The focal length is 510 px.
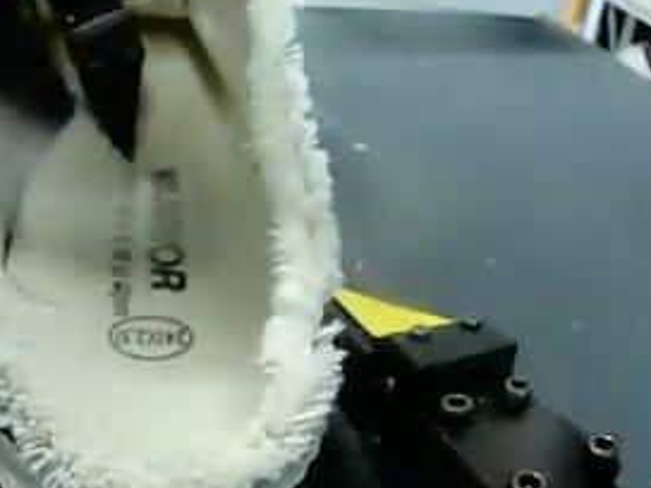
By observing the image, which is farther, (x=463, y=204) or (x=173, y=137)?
(x=463, y=204)

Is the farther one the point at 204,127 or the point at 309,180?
the point at 204,127

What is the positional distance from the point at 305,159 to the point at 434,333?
0.040m

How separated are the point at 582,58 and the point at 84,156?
0.428 meters

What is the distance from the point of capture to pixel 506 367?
87 mm

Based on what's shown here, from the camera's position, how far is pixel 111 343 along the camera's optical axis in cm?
9.4

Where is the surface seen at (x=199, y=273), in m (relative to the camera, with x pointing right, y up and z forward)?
(-0.028, -0.007, 0.114)

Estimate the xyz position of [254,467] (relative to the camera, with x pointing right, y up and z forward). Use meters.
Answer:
(-0.008, -0.036, 0.075)

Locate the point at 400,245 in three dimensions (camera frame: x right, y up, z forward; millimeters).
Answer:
(26, -1, 175)

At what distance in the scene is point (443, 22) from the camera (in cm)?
38.0

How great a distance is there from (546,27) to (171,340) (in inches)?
19.23

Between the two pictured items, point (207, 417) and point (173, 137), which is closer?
point (207, 417)

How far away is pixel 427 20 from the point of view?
0.379 metres

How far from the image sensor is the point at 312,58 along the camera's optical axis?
27.7cm

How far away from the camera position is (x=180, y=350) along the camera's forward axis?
9.8 cm

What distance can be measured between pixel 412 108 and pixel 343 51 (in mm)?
71

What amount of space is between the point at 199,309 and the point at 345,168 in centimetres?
11.0

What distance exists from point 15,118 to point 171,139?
46mm

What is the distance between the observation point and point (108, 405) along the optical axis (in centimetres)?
8.3

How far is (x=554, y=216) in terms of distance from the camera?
0.206m

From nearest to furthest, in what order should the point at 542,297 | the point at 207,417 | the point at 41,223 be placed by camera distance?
the point at 207,417 → the point at 41,223 → the point at 542,297

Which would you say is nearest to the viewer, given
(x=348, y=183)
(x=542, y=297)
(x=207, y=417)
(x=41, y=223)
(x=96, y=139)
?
(x=207, y=417)

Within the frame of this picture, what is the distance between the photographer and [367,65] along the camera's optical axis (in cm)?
28.5
